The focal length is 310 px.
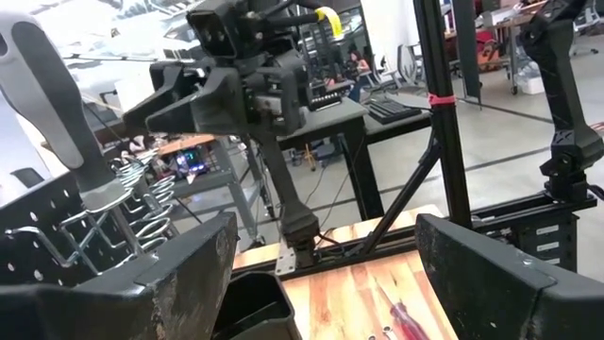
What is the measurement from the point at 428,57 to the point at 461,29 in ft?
12.392

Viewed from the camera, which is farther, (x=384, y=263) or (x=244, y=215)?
(x=244, y=215)

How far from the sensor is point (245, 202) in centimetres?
225.4

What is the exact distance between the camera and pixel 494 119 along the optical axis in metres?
3.470

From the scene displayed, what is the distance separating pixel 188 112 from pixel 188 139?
189.4 cm

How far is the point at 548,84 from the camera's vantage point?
59.8 cm

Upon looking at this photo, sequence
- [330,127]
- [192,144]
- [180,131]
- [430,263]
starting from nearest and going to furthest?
[430,263]
[180,131]
[330,127]
[192,144]

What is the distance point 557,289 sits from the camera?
58 millimetres

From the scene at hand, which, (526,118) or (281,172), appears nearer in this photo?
(281,172)

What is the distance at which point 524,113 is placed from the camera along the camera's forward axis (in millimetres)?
3269

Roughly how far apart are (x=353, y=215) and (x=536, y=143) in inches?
67.87

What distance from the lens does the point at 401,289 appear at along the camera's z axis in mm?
592

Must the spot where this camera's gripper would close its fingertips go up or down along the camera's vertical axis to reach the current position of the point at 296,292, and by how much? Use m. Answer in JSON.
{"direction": "down", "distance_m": 0.246}

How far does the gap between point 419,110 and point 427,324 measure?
888mm

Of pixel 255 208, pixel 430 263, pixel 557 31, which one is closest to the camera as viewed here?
pixel 430 263

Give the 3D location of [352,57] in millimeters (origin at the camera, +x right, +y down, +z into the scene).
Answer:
(780, -1900, 4993)

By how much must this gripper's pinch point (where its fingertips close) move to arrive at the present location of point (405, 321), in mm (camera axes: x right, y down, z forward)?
(157, 227, 396)

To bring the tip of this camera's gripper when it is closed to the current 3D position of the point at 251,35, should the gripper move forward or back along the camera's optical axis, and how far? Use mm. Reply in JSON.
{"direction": "forward", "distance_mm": 190}

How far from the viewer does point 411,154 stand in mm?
3210

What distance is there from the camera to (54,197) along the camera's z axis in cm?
18.1

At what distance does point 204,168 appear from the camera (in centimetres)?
215.9

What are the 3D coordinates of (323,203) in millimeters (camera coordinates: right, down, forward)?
(166, 271, 2768)

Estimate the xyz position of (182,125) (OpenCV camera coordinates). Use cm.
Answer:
(-10.3, -4.1, 25.8)

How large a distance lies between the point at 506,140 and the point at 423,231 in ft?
10.920

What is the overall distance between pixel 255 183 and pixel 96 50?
371.2 centimetres

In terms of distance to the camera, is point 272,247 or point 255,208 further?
point 255,208

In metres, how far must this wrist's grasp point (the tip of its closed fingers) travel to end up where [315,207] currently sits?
2.652
